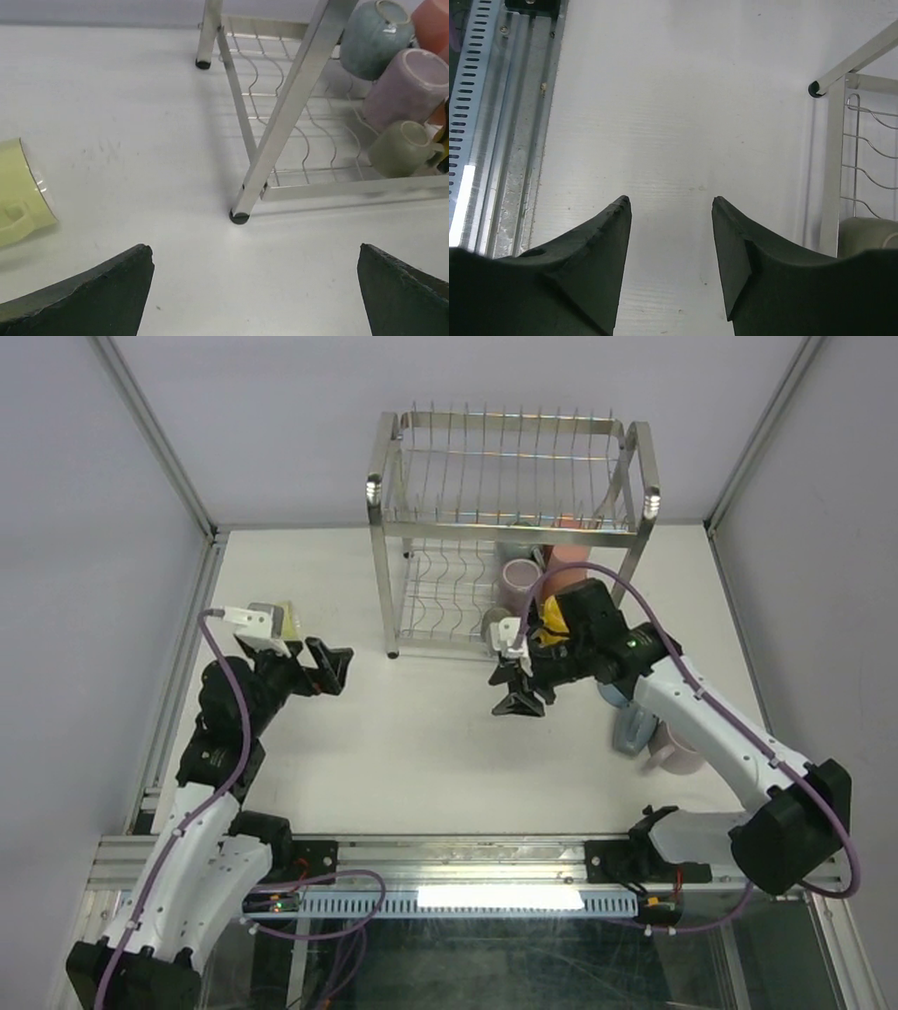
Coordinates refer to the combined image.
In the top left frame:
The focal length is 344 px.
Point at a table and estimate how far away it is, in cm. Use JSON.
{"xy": [151, 109], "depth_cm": 45.1}
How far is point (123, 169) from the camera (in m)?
0.398
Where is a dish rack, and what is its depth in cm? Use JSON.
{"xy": [289, 96], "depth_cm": 25.3}
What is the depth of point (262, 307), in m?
0.359
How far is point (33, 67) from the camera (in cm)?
43.8
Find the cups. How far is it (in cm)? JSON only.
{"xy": [409, 83], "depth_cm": 40.9}
